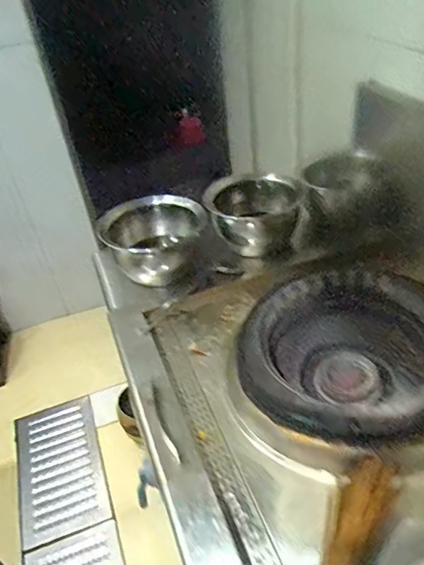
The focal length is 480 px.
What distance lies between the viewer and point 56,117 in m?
1.792

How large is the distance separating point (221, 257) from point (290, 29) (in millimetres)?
998

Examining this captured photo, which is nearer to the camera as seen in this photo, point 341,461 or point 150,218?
point 341,461

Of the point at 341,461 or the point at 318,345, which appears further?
the point at 318,345

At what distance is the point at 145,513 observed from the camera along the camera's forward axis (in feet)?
4.974

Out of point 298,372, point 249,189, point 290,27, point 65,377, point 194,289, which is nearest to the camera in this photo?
point 298,372

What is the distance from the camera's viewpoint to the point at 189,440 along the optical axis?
0.893 metres

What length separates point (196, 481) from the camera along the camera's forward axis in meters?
0.772

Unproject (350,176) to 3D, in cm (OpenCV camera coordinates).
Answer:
(36.7, -27.9, 128.8)

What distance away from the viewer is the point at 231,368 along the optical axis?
100.2cm

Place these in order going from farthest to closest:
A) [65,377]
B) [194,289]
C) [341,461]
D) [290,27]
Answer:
[65,377] → [290,27] → [194,289] → [341,461]

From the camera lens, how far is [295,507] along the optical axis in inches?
30.42

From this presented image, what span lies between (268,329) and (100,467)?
1.032 m

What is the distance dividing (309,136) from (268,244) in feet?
3.235

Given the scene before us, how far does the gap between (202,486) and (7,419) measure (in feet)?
4.503

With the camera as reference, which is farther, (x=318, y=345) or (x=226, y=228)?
(x=226, y=228)

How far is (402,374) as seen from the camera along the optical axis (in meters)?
0.993

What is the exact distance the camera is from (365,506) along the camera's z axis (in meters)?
0.703

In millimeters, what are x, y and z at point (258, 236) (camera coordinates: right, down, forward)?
(122, -117, 1264)

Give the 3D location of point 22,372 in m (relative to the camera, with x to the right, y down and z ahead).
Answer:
(-0.829, 0.397, 2.141)

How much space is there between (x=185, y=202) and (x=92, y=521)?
1069mm

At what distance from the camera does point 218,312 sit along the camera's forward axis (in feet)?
3.870

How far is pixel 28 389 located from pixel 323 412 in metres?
1.523
